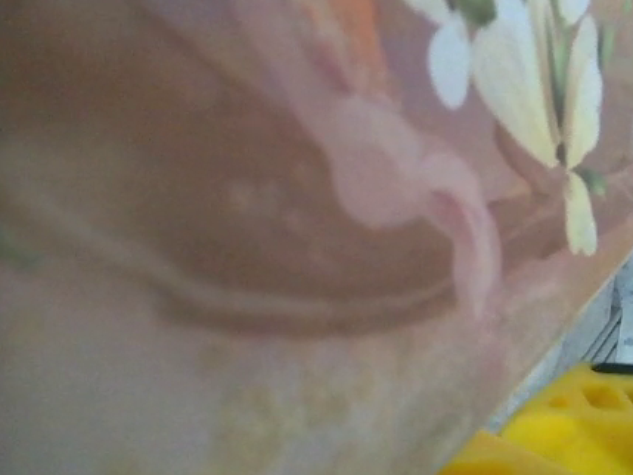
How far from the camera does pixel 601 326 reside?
0.57 meters

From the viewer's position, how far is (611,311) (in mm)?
606

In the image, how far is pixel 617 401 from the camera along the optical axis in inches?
6.26

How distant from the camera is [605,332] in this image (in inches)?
23.50

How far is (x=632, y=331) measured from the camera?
0.64 meters

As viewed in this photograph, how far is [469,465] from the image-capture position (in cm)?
6.9

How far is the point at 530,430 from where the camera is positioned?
142 mm

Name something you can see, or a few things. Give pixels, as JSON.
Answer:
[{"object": "box", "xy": [233, 157]}]
